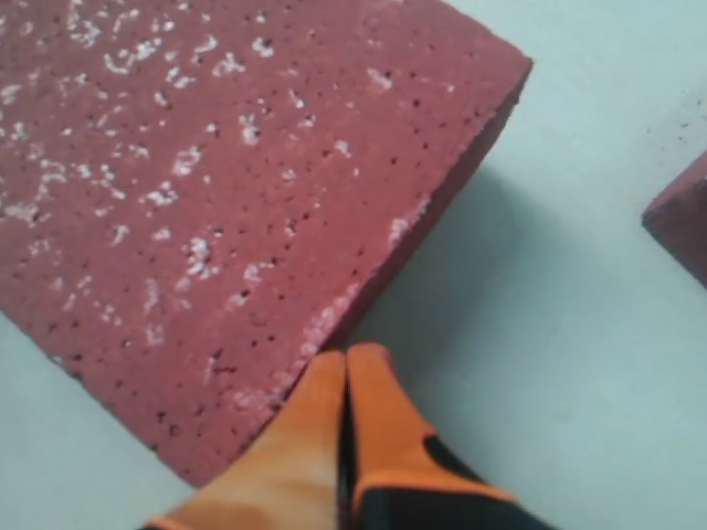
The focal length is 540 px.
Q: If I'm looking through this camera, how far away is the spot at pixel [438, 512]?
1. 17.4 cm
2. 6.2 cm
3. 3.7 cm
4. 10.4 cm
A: 2
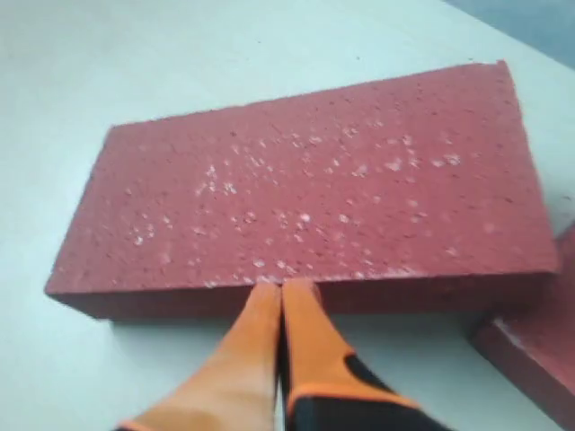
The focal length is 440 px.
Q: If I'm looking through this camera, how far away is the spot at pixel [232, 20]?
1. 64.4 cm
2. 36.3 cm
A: 2
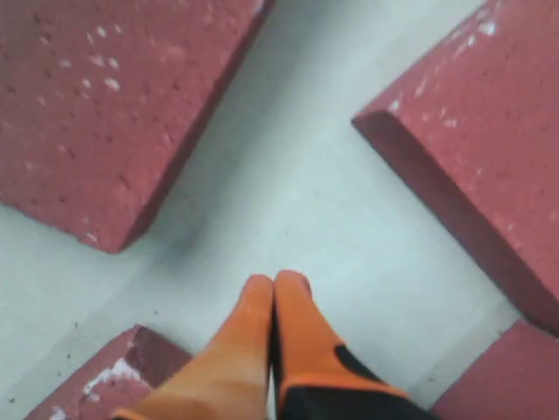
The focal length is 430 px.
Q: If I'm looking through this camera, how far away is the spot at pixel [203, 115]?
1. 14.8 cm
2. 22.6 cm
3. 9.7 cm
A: 1
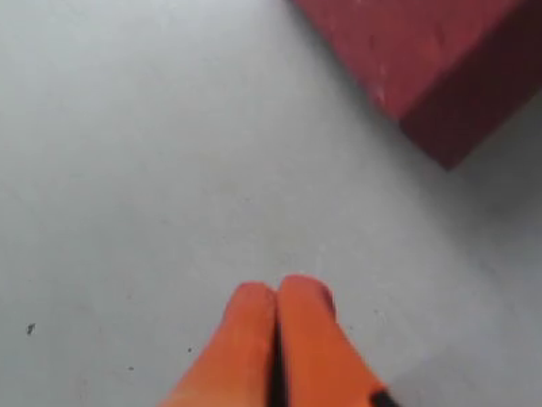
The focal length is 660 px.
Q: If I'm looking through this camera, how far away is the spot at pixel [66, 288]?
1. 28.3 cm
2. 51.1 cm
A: 1
